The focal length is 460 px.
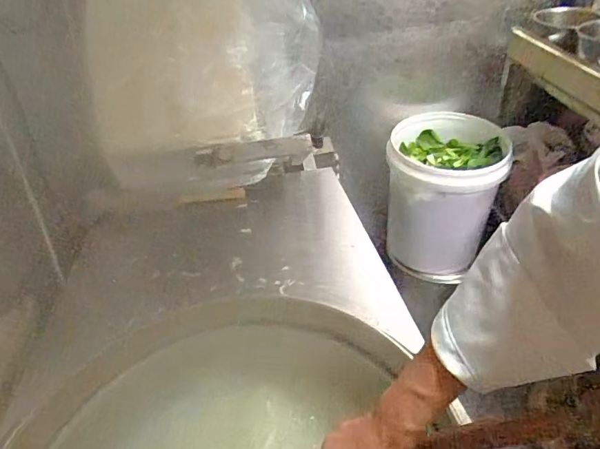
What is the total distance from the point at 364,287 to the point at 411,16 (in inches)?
31.69

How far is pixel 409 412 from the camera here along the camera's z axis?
0.366 metres

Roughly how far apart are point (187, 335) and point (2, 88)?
0.486 meters

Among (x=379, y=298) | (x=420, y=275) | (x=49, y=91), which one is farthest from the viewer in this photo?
(x=420, y=275)

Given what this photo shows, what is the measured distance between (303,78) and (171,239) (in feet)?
1.567

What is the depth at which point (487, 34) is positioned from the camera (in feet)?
3.946

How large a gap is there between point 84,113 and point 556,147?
1.058m

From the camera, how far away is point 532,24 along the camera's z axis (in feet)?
3.302

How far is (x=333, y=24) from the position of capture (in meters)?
1.115

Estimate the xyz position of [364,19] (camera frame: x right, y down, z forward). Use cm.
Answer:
(15.9, -50.6, 112.6)

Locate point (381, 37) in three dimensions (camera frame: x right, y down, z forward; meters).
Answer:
(0.209, -0.480, 1.168)

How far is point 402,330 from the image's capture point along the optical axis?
0.570 m

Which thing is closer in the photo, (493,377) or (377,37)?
(493,377)

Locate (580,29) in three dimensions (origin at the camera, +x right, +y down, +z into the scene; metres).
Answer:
(0.560, -0.391, 0.911)

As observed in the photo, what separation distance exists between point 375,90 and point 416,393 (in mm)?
1027

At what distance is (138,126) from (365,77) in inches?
25.85

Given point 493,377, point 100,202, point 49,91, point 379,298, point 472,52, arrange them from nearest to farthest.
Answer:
point 493,377 → point 379,298 → point 49,91 → point 100,202 → point 472,52

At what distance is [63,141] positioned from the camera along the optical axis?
0.808 metres

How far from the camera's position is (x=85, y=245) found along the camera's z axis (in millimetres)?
876

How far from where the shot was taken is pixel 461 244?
1.296 meters

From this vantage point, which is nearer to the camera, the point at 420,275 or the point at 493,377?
the point at 493,377

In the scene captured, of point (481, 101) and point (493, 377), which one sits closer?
point (493, 377)

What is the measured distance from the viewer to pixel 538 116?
122.4 centimetres
